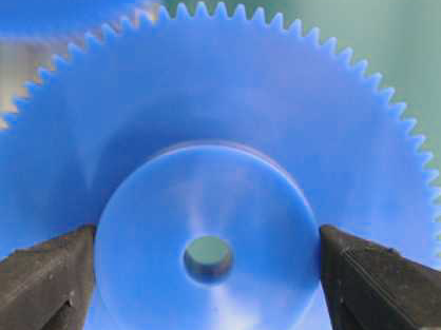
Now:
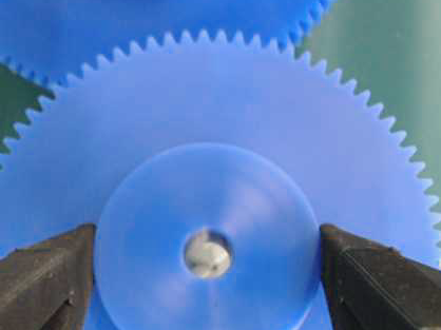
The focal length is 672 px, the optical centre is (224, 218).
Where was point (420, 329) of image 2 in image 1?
on the gripper
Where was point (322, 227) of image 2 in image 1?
moved
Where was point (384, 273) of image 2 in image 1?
on the gripper
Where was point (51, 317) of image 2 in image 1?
on the gripper
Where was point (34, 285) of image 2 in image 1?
on the gripper
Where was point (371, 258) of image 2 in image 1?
on the gripper
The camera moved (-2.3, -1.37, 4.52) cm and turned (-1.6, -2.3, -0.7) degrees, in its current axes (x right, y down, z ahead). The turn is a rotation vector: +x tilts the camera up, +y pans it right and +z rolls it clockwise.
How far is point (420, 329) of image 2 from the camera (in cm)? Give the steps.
Same point in image 1: it moves with the camera, so can't triangulate
Depth by eye: about 10.2 cm
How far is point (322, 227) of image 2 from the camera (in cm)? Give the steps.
Same point in image 1: it moved, so can't triangulate
Depth by eye: about 16.4 cm
